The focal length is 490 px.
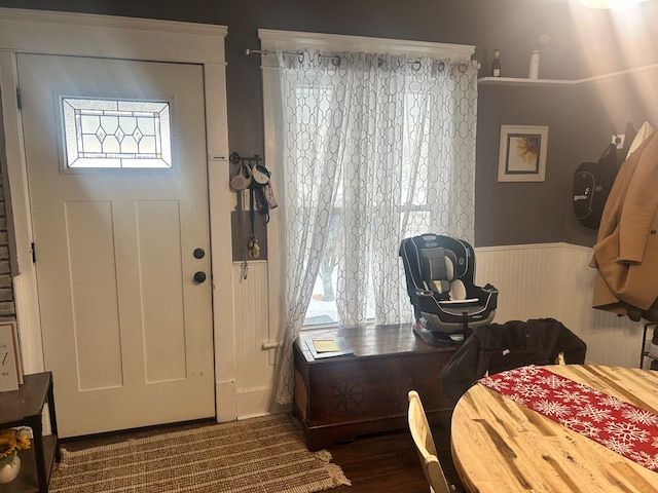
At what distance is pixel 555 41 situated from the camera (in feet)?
11.1

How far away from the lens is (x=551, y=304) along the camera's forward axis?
368 cm

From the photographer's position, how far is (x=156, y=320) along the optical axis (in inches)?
111

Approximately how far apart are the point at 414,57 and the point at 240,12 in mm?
1072

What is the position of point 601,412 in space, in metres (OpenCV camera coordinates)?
(0.87, 0.53, 1.55)

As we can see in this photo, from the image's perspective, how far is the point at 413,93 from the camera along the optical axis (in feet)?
9.82

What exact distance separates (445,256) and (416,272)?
0.72 feet

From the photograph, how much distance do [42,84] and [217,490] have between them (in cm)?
220

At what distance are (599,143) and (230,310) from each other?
2681mm

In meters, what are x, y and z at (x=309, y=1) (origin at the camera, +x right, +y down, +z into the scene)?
(-0.11, -1.42, 2.80)

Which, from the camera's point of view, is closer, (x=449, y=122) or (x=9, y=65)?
(x=9, y=65)

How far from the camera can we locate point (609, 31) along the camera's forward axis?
127 inches

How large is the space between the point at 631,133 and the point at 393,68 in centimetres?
155

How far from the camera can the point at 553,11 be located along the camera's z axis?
10.9 ft

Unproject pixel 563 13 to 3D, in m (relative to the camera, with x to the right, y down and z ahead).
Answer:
(1.62, -1.60, 3.34)

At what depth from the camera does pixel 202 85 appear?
2.70m

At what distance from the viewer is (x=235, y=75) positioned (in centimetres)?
275

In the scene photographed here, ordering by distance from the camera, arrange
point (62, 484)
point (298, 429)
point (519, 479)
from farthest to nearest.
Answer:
point (298, 429) > point (62, 484) > point (519, 479)

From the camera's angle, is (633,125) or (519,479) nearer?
(519,479)

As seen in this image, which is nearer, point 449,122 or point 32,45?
point 32,45

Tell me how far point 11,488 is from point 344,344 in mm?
1682

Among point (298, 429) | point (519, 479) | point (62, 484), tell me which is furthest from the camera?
point (298, 429)

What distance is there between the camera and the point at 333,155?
2840 mm
